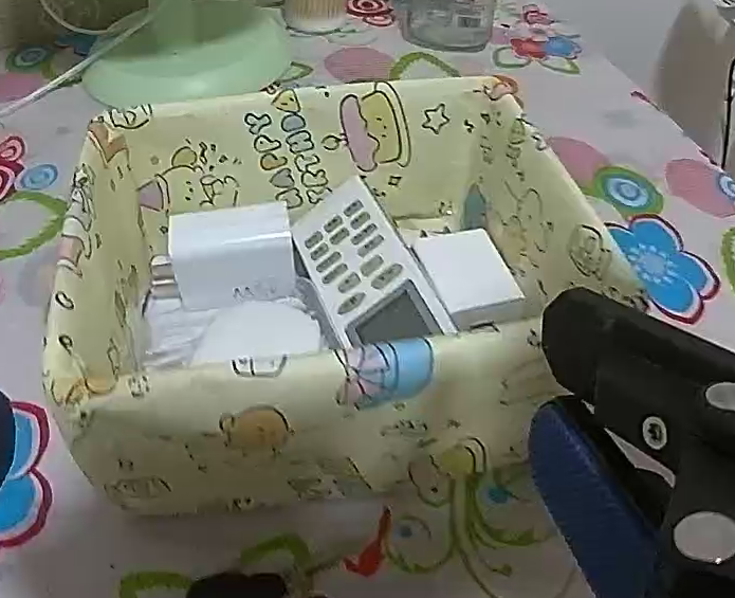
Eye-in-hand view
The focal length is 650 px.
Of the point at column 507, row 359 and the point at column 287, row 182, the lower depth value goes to the point at column 507, row 359.
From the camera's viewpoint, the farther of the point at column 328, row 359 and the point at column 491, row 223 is the point at column 491, row 223.
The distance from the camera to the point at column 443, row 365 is 0.193 m.
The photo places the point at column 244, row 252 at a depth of 0.287 m.
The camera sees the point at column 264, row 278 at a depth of 0.301 m.
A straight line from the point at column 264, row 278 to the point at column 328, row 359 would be 0.124 m long.
